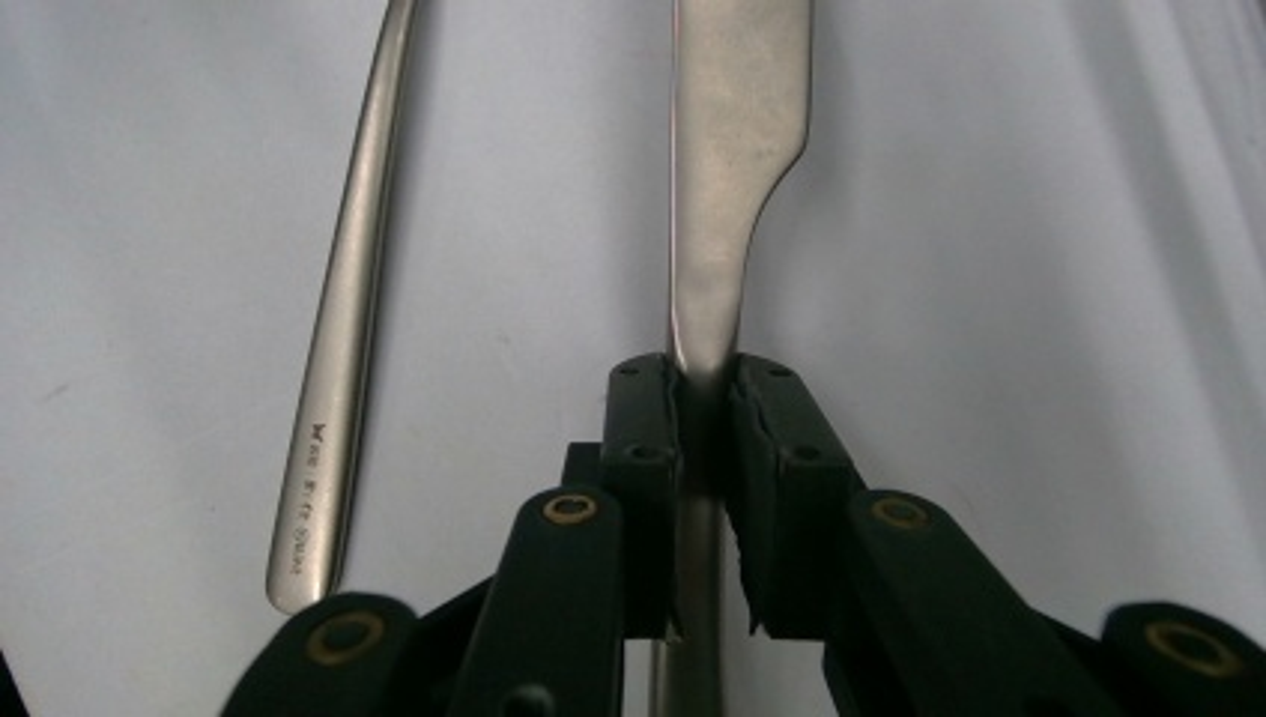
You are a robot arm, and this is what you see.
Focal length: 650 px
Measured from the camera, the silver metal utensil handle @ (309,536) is twelve centimetres away.
